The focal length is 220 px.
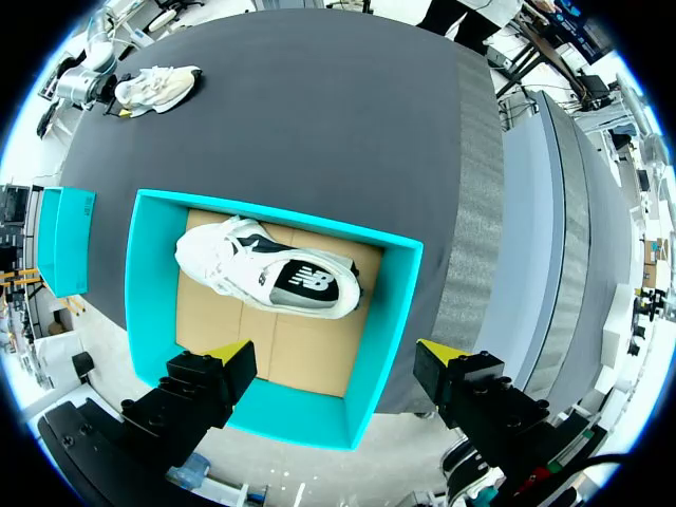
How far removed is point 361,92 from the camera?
344 mm

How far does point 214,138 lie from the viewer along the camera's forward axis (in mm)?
339

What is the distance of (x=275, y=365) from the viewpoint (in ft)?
1.166

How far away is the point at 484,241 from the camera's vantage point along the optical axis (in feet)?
1.206

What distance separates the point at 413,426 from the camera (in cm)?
118.4

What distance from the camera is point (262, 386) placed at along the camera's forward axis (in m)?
0.338

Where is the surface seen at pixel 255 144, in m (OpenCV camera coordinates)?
(-0.145, -0.205, 0.343)

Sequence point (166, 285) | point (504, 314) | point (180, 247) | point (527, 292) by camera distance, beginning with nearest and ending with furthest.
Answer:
point (180, 247) → point (166, 285) → point (527, 292) → point (504, 314)

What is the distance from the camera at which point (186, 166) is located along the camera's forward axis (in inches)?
13.36

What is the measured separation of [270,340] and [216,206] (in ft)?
0.783

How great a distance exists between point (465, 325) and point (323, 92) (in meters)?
0.531

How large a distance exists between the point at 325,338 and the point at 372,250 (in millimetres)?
164

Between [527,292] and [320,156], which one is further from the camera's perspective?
[527,292]

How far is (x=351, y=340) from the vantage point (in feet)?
1.181

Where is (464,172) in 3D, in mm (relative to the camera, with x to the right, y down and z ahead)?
(246, -166, 357)

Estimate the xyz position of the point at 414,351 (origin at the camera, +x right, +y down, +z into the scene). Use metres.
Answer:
(0.143, 0.169, 0.368)

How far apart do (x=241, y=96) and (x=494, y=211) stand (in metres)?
0.569

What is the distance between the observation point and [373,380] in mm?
245

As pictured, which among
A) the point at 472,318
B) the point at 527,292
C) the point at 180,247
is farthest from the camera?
the point at 527,292

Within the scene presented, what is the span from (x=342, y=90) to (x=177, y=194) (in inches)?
13.68

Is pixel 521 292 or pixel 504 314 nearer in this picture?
pixel 521 292

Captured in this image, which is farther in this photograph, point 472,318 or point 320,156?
point 472,318

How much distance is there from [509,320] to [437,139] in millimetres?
608
